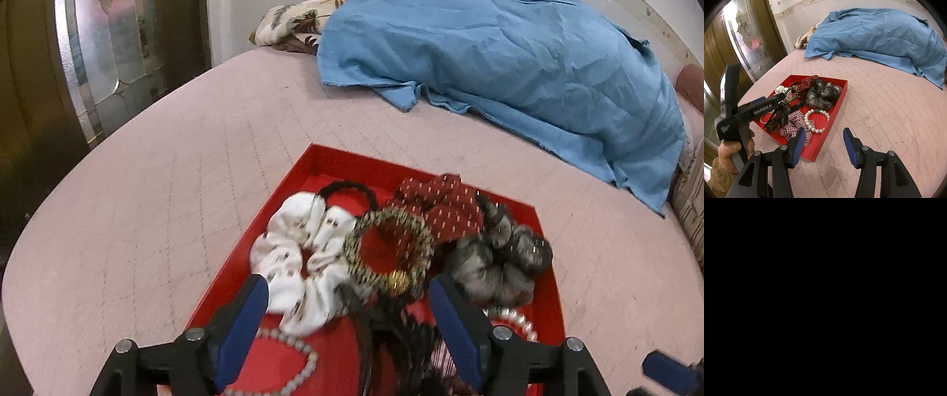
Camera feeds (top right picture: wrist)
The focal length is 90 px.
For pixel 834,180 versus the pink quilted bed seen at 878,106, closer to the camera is pixel 834,180.
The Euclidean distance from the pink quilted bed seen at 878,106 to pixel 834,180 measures 21.3 cm.
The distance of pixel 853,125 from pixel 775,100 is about 17.5 cm.
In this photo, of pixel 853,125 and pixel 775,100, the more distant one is pixel 853,125.
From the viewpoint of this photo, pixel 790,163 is 6.3 cm away.
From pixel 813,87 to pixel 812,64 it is 27.6 cm.
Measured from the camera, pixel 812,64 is 46.7 cm away.
